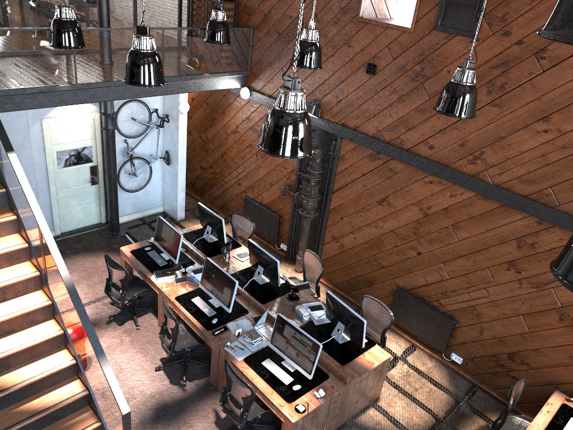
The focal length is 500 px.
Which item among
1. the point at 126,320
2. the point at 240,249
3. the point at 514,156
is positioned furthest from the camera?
the point at 240,249

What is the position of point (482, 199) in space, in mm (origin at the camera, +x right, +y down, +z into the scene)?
(2528, -199, 6415)

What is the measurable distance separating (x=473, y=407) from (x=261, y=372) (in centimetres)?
308

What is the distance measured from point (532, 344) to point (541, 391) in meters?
0.65

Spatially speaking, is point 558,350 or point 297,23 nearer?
point 558,350

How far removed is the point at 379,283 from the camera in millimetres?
8036

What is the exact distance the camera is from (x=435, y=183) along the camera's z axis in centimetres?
685

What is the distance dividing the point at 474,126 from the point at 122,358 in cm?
557

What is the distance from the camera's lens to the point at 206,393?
6448 millimetres

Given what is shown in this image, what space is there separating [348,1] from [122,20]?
13.9ft

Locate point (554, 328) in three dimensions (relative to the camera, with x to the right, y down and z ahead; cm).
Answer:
(333, 141, 616)

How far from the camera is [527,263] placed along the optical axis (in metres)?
6.20

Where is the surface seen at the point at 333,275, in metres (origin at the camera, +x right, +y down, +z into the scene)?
(0.83, 1.07, 8.75)

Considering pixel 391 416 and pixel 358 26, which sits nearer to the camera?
pixel 391 416

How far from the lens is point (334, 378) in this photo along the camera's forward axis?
5.95m

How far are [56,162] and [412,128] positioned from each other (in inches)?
240

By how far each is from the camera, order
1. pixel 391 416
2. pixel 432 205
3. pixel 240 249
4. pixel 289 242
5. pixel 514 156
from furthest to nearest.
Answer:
pixel 289 242 > pixel 240 249 > pixel 432 205 > pixel 391 416 > pixel 514 156

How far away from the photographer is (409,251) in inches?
293

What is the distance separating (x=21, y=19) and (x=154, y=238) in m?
4.01

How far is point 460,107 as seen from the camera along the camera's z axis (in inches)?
203

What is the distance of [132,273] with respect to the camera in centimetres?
806

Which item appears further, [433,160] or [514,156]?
[433,160]

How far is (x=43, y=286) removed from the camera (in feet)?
17.9
